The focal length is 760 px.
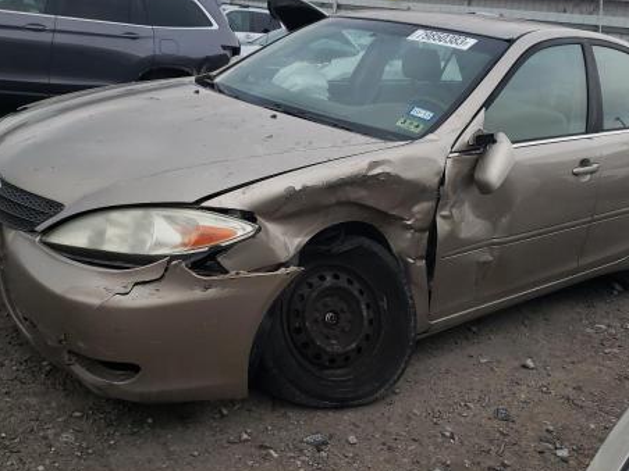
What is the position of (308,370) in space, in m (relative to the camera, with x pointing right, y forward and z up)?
(-0.02, 2.95, -0.52)

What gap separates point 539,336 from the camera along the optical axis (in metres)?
4.09

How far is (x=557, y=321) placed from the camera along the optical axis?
4.32 metres

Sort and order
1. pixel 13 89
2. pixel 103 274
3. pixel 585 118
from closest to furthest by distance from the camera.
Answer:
pixel 103 274 < pixel 585 118 < pixel 13 89

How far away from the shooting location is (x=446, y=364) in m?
3.60

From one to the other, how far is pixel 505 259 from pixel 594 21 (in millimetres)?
11997

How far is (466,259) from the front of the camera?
332 cm

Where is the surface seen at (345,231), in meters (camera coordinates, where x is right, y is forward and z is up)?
(0.12, 2.96, 0.02)

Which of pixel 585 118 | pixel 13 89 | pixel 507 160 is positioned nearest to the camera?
pixel 507 160

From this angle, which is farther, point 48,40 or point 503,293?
point 48,40

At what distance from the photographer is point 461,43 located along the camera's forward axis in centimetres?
362

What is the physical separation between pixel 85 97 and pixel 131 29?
4.41 meters

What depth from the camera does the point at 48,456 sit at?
8.48 ft

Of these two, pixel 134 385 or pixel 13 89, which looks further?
pixel 13 89

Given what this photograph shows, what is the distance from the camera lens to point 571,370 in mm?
3774

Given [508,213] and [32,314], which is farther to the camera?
[508,213]

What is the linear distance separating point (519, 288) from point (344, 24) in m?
1.68

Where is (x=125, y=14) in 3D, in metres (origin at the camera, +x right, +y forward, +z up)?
(-1.97, 7.80, 2.31)

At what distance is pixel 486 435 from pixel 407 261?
758 mm

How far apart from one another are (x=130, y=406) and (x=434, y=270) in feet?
4.40

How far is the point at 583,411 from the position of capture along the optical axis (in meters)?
3.39

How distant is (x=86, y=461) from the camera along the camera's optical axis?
2.59m

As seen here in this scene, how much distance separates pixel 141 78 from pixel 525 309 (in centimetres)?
512
